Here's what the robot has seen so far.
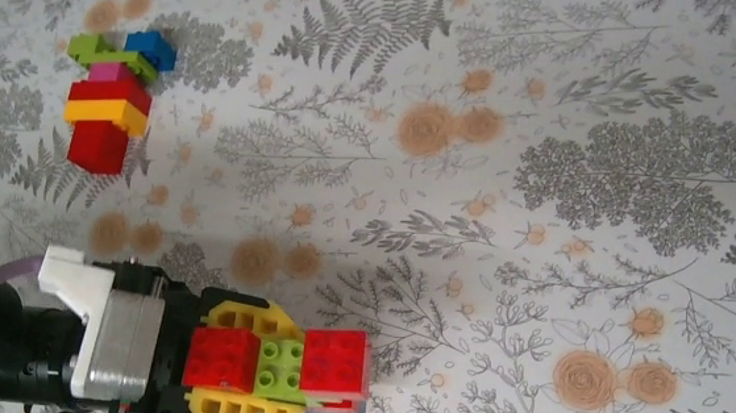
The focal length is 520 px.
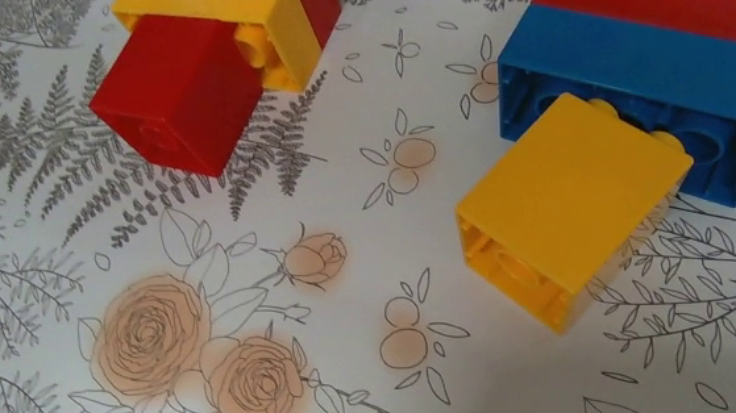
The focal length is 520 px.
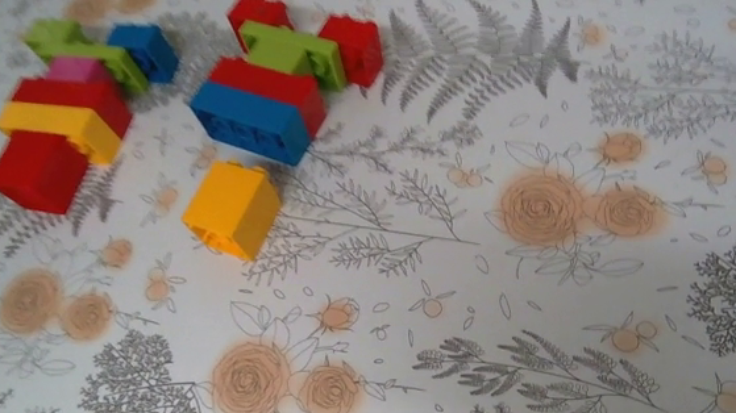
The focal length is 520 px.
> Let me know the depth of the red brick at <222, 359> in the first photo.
Around 10.6 inches.
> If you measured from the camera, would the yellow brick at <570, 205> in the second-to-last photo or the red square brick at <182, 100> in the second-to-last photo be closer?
The yellow brick, by the look of it.
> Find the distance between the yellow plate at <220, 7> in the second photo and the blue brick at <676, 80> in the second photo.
Roughly 5.0 inches in a straight line.
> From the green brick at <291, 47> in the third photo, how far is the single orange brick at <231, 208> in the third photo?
It's about 4.2 inches.
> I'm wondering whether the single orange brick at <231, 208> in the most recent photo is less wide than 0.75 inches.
No
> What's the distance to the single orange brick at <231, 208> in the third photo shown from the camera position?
Roughly 10.2 inches from the viewpoint.
